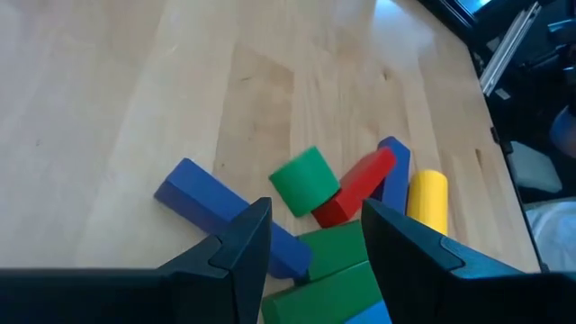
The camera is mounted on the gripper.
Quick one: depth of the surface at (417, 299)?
70 mm.
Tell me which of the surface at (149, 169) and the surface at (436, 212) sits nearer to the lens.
The surface at (149, 169).
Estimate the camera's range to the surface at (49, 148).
116 mm.
